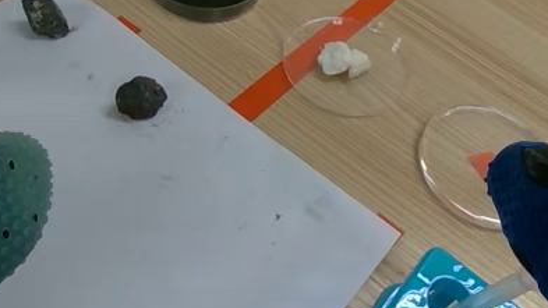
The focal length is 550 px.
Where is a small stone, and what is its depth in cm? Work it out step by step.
Location: (141, 96)
Endpoints: (124, 83), (155, 114)
Apparent span = √((155 - 124)² + (114 - 83)²) = 44 px
True span ≈ 2.4 cm
Depth = focal length × true span / apparent span = 550 × 2.4 / 44 = 30.0 cm
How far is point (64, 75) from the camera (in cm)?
32.7
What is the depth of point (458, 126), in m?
0.362
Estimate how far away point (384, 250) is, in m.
0.302
